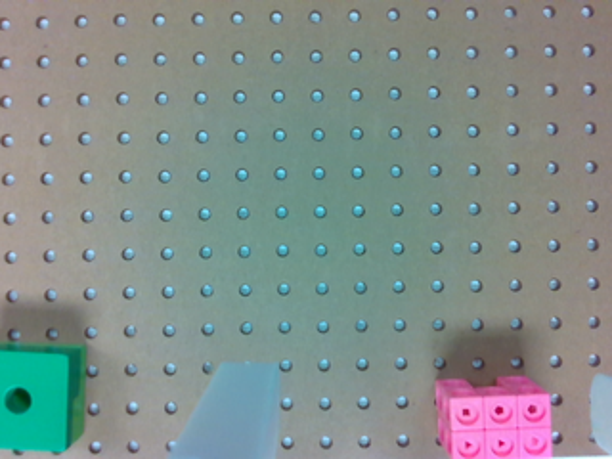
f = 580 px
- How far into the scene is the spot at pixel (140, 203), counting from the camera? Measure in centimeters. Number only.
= 38.7
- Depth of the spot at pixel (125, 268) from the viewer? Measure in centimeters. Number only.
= 38.8
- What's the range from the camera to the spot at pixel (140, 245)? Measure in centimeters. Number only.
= 38.8
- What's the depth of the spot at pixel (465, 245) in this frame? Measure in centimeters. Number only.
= 38.7
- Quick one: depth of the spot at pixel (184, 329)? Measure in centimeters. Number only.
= 38.8
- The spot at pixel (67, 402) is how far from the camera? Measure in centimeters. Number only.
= 36.4
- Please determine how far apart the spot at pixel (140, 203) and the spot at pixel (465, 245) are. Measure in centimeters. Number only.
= 21.6
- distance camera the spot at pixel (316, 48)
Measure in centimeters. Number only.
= 38.5
